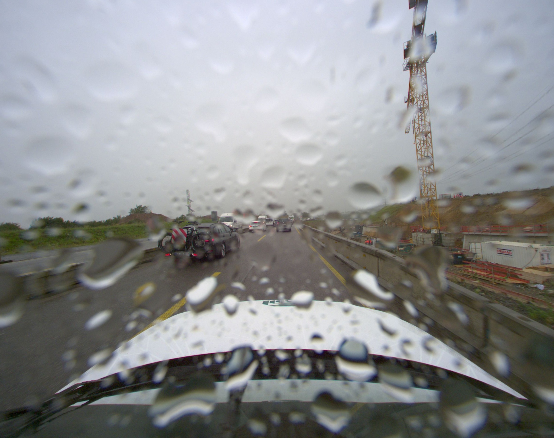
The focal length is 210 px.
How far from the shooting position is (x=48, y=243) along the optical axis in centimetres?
1880

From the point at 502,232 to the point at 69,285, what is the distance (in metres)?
48.8

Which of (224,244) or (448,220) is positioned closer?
(224,244)

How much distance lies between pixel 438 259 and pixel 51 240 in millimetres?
44445

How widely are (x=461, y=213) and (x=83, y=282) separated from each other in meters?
95.3

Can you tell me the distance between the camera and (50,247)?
16.4 meters

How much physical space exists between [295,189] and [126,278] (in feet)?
86.7

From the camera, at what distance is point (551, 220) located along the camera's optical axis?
101ft

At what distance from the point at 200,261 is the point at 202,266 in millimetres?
319

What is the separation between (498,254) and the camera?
26210 millimetres

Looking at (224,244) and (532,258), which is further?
(532,258)

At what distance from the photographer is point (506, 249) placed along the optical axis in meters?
24.9

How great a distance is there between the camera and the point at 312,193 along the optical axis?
101 feet

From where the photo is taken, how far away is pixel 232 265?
733cm

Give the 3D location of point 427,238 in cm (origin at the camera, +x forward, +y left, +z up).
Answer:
(3247, -2272, -294)

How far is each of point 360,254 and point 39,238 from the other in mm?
26289

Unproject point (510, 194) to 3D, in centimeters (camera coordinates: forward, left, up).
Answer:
(6436, -6998, 715)

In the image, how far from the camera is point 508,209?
192ft

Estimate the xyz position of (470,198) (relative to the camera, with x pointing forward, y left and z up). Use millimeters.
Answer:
(75223, -67787, 7166)

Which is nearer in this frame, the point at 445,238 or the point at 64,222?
the point at 445,238

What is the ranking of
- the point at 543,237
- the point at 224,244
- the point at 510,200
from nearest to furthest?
the point at 224,244
the point at 543,237
the point at 510,200

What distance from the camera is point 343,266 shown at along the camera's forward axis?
679cm

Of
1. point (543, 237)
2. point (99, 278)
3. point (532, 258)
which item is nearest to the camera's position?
point (99, 278)
